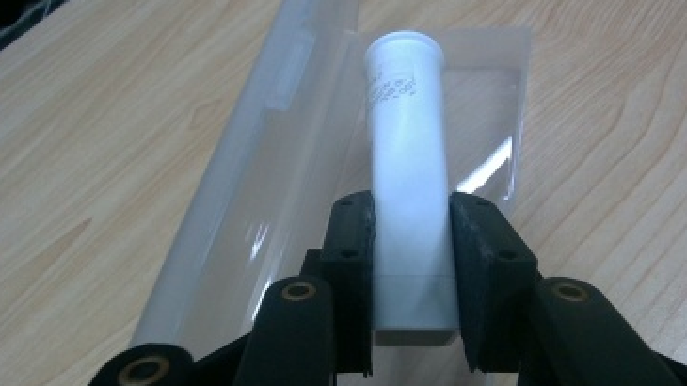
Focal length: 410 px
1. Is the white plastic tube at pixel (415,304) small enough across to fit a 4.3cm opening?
Yes.
